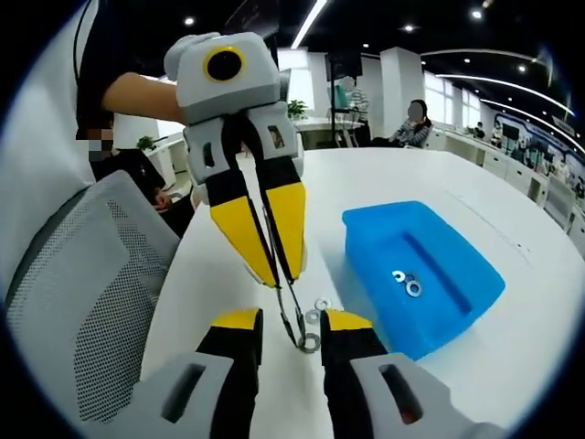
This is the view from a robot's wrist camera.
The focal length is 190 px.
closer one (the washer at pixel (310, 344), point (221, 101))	point (221, 101)
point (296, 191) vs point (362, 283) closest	point (296, 191)
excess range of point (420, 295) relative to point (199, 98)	2.2 inches
